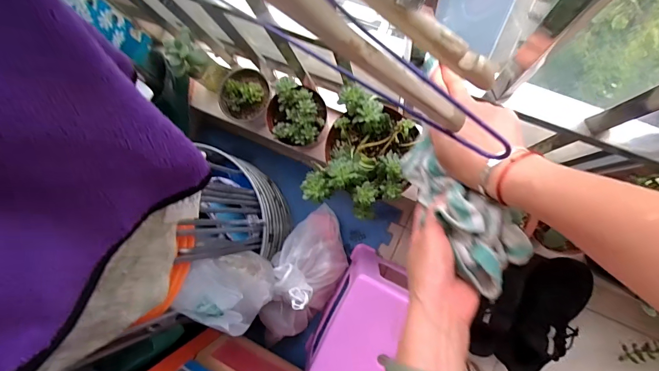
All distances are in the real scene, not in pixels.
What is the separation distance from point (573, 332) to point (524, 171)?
1.875 ft

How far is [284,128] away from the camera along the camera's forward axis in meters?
0.70

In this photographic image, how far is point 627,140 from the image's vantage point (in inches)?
15.09

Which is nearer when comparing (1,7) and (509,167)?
(509,167)

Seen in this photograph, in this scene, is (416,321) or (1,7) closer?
(416,321)

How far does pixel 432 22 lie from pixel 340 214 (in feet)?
2.22

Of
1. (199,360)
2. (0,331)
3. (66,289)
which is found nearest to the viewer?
(0,331)

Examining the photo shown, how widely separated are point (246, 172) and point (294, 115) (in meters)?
0.16

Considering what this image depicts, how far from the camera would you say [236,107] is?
2.483 ft

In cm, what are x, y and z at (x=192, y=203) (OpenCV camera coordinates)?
(-10.6, 1.4, 28.5)

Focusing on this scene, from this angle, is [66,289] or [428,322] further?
[428,322]

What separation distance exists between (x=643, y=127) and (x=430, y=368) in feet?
1.09

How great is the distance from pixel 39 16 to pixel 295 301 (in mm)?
570

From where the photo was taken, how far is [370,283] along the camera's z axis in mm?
647

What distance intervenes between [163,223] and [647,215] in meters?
0.32

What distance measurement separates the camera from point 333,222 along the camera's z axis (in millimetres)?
833

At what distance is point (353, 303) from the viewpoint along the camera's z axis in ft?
2.13

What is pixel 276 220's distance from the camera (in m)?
0.80

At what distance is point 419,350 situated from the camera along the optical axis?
11.47 inches

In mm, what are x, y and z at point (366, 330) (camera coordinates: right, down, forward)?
(64, 251, 637)

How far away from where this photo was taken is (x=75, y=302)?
0.595 feet

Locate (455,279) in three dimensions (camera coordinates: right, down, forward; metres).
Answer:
(0.112, 0.084, 0.327)

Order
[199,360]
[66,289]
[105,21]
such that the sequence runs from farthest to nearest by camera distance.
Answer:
1. [105,21]
2. [199,360]
3. [66,289]
